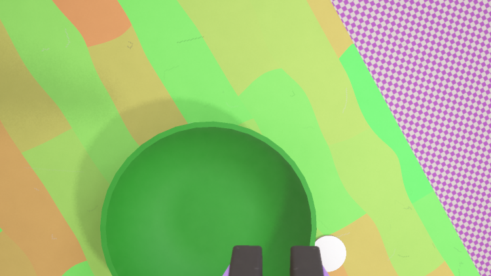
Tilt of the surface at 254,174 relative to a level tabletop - 30°
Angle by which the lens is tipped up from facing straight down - 0°
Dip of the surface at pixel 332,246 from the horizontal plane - 0°
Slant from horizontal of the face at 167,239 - 30°
